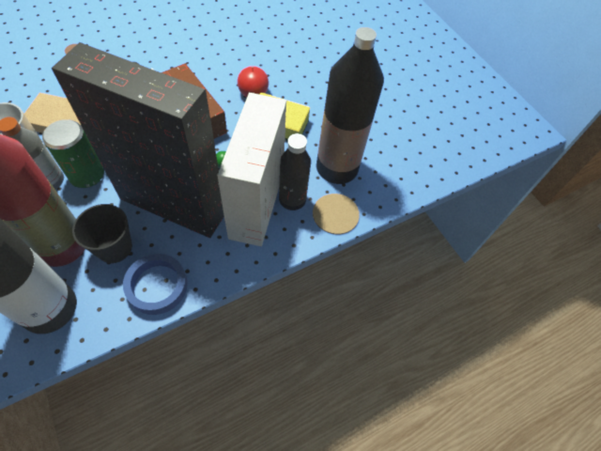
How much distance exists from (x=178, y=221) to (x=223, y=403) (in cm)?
66.9

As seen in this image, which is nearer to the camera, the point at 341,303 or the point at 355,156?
the point at 355,156

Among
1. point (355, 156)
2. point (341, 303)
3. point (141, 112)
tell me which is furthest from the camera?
point (341, 303)

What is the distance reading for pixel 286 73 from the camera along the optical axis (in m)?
1.036

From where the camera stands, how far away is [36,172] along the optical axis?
24.29 inches

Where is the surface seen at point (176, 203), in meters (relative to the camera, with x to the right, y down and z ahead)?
(-0.209, -0.037, 0.748)

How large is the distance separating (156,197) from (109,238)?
0.120 meters

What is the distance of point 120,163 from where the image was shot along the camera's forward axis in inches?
28.01

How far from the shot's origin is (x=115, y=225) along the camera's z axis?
779mm

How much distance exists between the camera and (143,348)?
1305mm

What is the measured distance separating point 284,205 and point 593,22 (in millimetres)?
677

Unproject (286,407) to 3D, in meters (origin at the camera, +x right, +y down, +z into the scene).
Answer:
(-0.038, 0.510, 1.249)

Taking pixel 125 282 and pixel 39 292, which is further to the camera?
pixel 125 282

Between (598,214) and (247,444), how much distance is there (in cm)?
146.6

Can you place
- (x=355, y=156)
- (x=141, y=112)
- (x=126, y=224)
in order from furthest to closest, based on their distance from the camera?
(x=355, y=156) → (x=126, y=224) → (x=141, y=112)

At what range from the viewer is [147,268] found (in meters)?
0.770

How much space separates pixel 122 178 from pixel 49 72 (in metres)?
0.434

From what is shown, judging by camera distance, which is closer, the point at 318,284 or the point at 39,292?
the point at 39,292

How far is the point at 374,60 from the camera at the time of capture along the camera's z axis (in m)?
0.667

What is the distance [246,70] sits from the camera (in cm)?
94.3

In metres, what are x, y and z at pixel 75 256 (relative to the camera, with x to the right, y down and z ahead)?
(-0.387, 0.054, 0.767)

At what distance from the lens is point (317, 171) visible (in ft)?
2.943

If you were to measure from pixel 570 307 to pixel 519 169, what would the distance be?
2.001 ft
